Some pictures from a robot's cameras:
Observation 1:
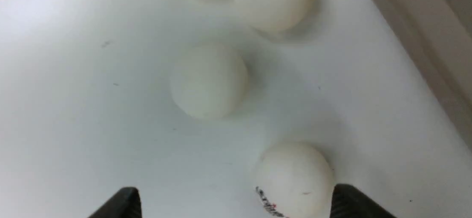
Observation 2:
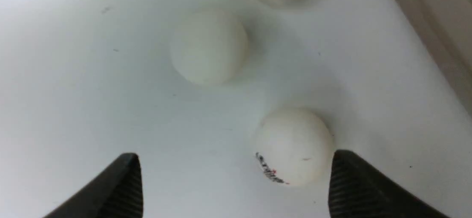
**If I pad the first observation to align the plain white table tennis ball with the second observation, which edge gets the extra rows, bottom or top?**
bottom

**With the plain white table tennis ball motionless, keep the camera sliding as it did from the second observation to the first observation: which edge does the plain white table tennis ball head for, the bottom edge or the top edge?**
the bottom edge

